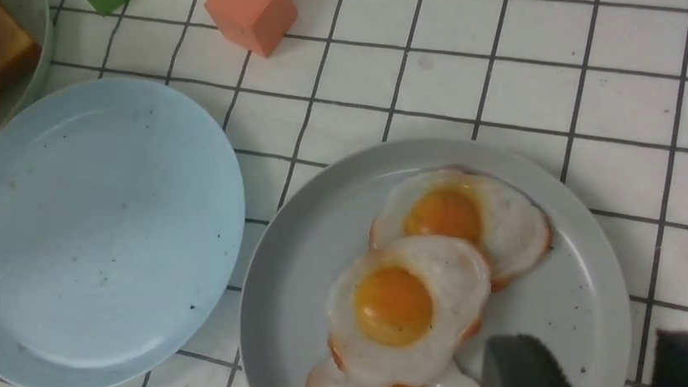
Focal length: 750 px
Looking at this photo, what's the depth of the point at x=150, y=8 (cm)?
49.7 cm.
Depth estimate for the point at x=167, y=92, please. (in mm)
Looks like 448 mm.
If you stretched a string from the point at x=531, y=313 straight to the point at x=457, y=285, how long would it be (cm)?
Close to 4.0 cm.
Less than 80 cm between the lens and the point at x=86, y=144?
yep
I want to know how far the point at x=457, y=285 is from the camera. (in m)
Close to 0.371 m.
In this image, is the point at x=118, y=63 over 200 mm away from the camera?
yep
